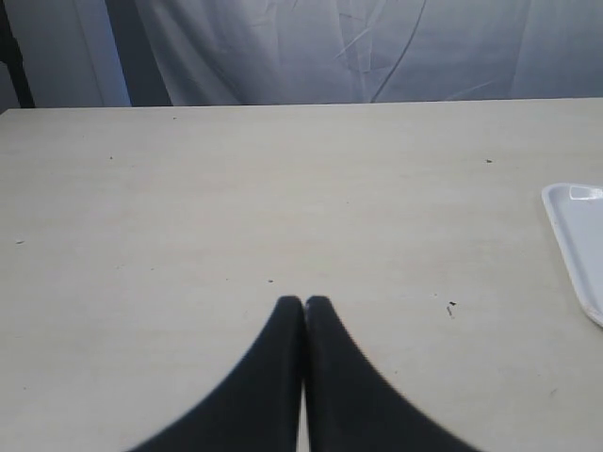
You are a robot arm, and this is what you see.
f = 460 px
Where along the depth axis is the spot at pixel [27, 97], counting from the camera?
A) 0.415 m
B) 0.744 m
B)
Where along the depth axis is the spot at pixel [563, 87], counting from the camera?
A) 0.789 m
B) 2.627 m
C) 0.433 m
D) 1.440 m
A)
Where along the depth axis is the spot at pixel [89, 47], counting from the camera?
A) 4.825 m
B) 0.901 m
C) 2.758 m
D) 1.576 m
B)
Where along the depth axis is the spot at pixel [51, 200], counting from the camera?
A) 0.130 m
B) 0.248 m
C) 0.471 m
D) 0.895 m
C)
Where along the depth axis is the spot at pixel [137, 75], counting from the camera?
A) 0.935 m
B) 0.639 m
A)
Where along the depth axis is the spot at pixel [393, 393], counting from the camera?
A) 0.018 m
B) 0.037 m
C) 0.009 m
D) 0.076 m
D)
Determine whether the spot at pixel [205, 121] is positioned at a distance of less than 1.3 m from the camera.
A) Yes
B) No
A)
